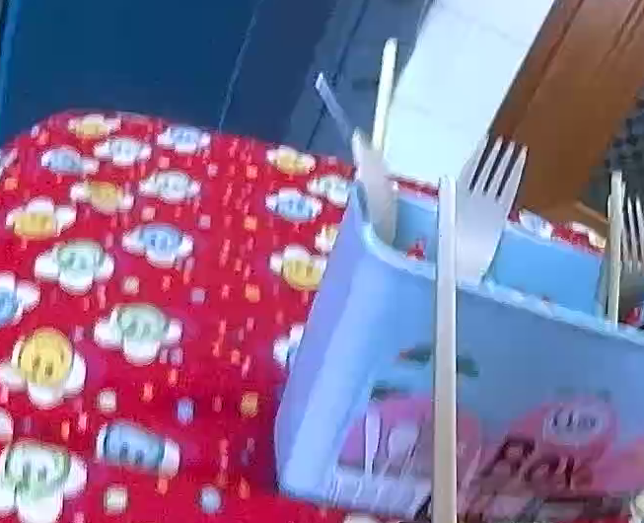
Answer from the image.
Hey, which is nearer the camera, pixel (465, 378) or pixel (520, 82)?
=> pixel (465, 378)
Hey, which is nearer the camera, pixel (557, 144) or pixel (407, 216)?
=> pixel (407, 216)
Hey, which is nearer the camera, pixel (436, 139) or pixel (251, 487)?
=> pixel (251, 487)
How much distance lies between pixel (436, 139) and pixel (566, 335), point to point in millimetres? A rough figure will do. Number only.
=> 1542
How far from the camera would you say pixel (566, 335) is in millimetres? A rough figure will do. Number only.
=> 191
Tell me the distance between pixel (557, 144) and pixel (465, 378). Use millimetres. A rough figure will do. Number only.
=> 1441
